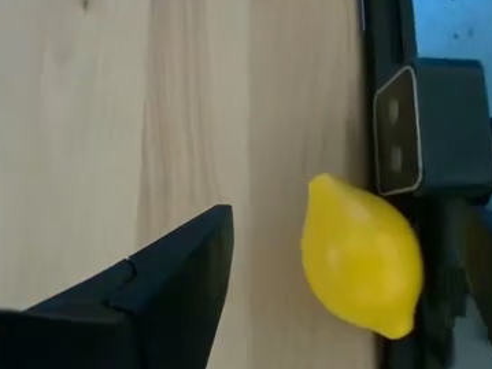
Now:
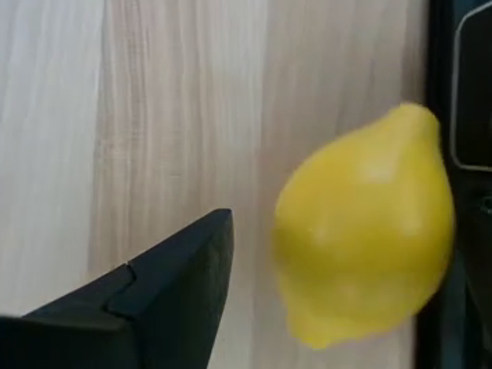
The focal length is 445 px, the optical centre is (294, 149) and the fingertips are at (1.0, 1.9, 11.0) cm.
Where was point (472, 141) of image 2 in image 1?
[385, 176]
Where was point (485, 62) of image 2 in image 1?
[387, 124]
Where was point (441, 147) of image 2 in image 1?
[369, 185]
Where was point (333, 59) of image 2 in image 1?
[294, 137]
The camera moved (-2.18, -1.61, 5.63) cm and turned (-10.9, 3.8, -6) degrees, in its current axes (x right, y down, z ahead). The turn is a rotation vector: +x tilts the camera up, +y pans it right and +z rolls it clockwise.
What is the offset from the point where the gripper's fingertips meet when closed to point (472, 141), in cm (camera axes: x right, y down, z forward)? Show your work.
Same point in image 1: (385, 176)
Lens distortion: small
Without the rotation = (385, 176) rotated by (10.9, -3.8, 6) degrees = (356, 99)
Disparity in x = 356 − 472 = -116 px
Pixels from centre = 356 − 294 = 62 px
Depth = (focal length × move right − pixels from centre × move ahead) / disparity = (445 × (-2.18) − 62 × 5.63) / (-116) = (-970.1 − 349.06) / (-116) = -1319.16 / (-116) = 11.4 cm
Right of the camera = (x − centre x) × depth / focal length = (472 − 294) × 11.4 / 445 = 4.6 cm
Down from the camera = (y − centre y) × depth / focal length = (141 − 149) × 11.4 / 445 = -0.2 cm
Offset = (right, down, depth) − fingertips = (4.6, -0.2, 11.4) − (1.0, 1.9, 11.0) = (3.6, -2.1, 0.4) cm
If I closed now, would that point be between the fingertips? no
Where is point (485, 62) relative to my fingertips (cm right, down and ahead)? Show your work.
Same point in image 1: (387, 124)
Lens distortion: small
Without the rotation = (387, 124) rotated by (10.9, -3.8, 6) degrees = (365, 47)
Disparity in x = 365 − 485 = -120 px
Pixels from centre = 365 − 294 = 71 px
Depth = (focal length × move right − pixels from centre × move ahead) / disparity = (445 × (-2.18) − 71 × 5.63) / (-120) = (-970.1 − 399.73) / (-120) = -1369.83 / (-120) = 11.4 cm
Right of the camera = (x − centre x) × depth / focal length = (485 − 294) × 11.4 / 445 = 4.9 cm
Down from the camera = (y − centre y) × depth / focal length = (62 − 149) × 11.4 / 445 = -2.2 cm
Offset = (right, down, depth) − fingertips = (4.9, -2.2, 11.4) − (1.0, 1.9, 11.0) = (3.9, -4.1, 0.4) cm
If I closed now, would that point be between the fingertips? no
